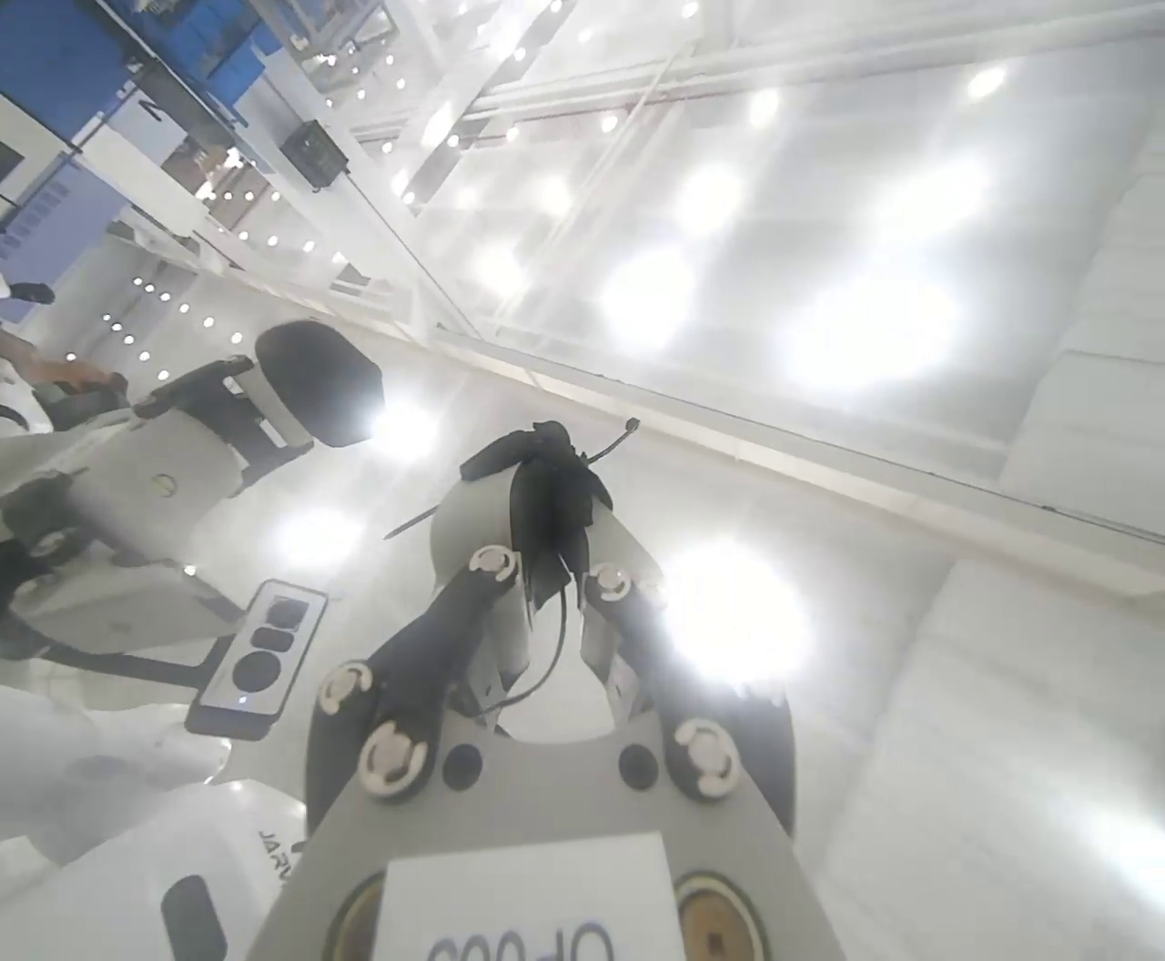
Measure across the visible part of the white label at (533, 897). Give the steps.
Actual size ≈ 3.7 cm
Edge pixels: (383, 897), (673, 897)
Apparent size = 673 − 383 = 290 px
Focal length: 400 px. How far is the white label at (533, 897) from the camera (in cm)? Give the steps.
Depth = focal length × actual size / apparent size = 400 × 3.7 / 290 = 5.1 cm
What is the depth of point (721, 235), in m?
3.232
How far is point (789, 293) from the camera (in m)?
2.745
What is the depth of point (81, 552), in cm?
14.7
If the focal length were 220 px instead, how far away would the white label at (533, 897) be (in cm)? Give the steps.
Depth = focal length × actual size / apparent size = 220 × 3.7 / 290 = 2.8 cm
